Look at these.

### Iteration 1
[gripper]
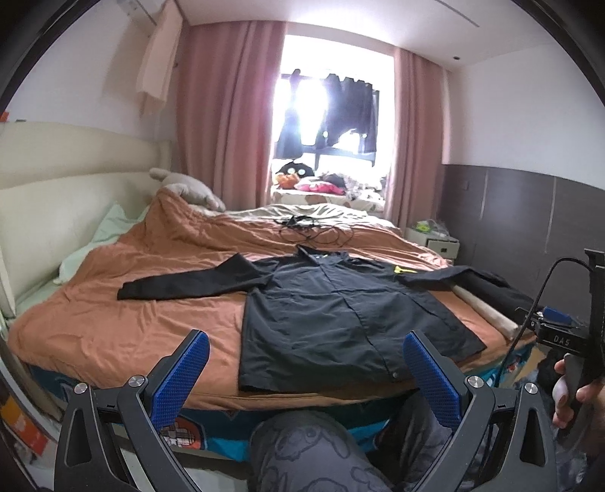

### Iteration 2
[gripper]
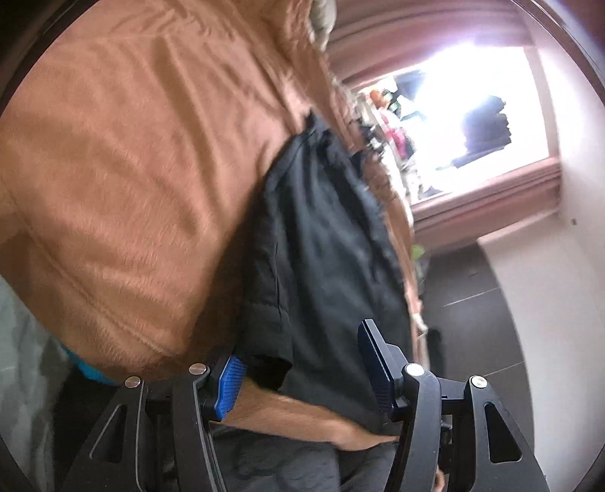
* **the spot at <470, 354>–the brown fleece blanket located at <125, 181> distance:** 1.99 metres
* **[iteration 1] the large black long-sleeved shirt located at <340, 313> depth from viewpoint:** 0.56 metres
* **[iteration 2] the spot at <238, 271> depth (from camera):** 0.15 metres
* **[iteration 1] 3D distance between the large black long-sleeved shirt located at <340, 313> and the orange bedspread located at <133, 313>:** 0.53 metres
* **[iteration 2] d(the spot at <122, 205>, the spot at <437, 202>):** 2.10 metres
